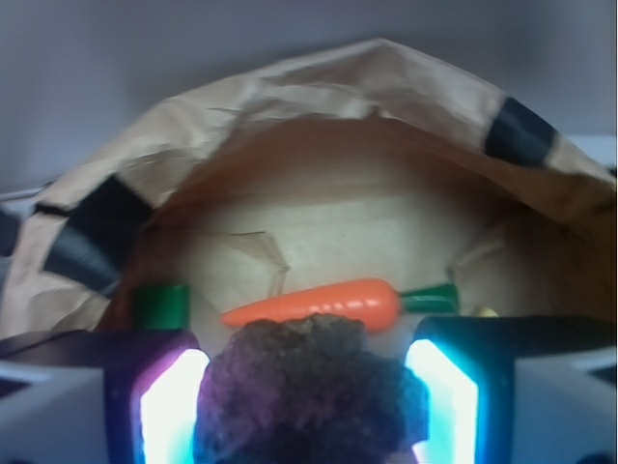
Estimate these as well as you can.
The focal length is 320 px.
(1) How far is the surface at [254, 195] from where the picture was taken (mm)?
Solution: 197 millimeters.
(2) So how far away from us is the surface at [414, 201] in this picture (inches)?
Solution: 7.5 inches.
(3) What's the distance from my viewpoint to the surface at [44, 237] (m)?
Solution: 0.105 meters.
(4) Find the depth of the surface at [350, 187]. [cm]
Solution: 19.2 centimeters.
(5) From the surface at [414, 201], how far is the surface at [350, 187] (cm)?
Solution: 4.0 centimeters.
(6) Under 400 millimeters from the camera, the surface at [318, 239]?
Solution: Yes.
